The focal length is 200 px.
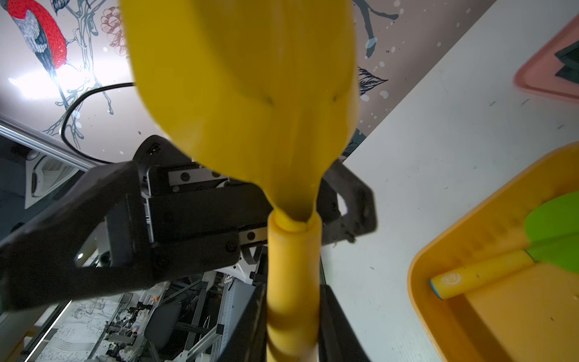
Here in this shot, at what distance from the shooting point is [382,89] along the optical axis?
1.872 feet

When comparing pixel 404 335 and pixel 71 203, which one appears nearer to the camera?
pixel 71 203

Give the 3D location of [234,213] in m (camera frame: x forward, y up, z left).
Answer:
(0.130, -0.020, 0.036)

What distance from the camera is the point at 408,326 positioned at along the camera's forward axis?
0.289m

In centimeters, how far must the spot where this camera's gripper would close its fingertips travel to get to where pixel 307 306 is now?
2.6

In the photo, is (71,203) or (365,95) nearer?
(71,203)

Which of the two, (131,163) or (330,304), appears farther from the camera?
(131,163)

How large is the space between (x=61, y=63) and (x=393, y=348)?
88.3 centimetres

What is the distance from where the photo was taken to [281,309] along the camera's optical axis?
71 mm

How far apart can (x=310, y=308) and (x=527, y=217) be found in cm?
30.0

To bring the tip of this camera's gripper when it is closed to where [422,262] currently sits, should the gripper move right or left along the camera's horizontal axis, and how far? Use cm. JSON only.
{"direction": "right", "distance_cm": 16.6}

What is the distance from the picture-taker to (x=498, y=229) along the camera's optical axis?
244 millimetres

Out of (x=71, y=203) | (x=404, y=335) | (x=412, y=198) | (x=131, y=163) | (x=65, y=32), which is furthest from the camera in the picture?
(x=65, y=32)

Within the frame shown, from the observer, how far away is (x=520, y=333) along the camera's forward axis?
208 mm

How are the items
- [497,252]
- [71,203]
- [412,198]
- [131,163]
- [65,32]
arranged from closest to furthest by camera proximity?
1. [71,203]
2. [131,163]
3. [497,252]
4. [412,198]
5. [65,32]

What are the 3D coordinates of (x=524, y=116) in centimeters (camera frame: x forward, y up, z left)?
(29.1, 8.4, -33.7)

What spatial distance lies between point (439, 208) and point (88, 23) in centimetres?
79.9

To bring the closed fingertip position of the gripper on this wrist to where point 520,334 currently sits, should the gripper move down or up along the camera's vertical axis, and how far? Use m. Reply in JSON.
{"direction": "down", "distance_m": 0.098}

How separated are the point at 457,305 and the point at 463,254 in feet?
0.197

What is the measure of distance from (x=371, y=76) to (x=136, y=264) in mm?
617

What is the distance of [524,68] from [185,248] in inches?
20.02

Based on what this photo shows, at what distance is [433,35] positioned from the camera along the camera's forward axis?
50.7 cm

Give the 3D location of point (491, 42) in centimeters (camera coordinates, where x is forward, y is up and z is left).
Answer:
(38.6, 24.4, -38.6)

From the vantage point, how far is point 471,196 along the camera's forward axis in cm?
29.9

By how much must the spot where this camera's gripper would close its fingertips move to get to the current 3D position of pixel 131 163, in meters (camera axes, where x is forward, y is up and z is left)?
(0.011, 0.058, 0.083)

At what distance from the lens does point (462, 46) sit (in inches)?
17.21

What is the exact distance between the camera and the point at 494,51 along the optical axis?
37.4 cm
